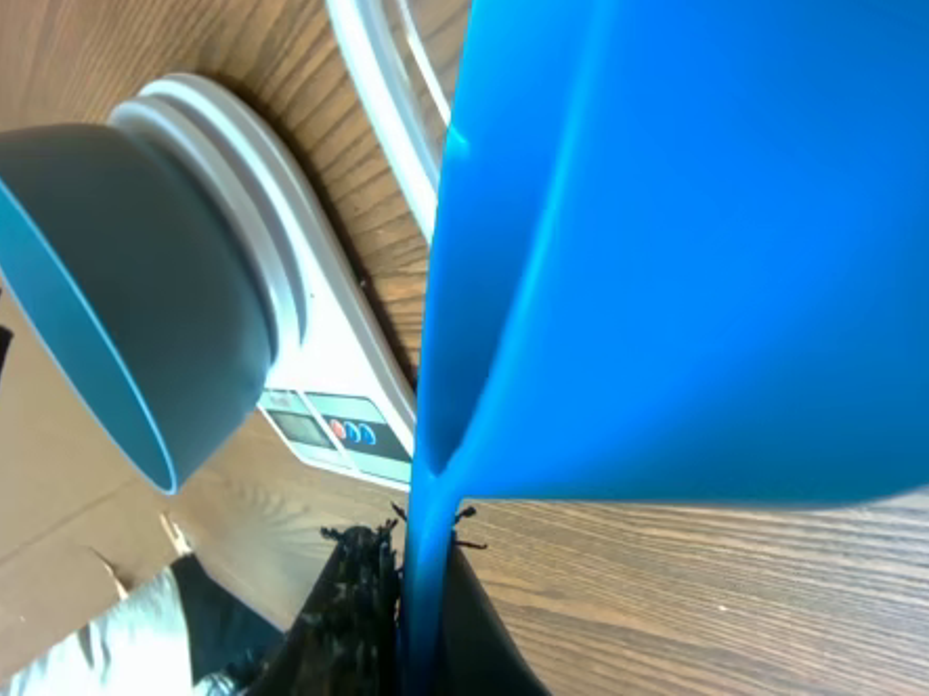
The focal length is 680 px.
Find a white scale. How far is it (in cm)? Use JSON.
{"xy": [340, 401], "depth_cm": 32.0}
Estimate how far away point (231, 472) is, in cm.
63.3
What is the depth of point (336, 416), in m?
0.336
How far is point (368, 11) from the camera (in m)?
0.109
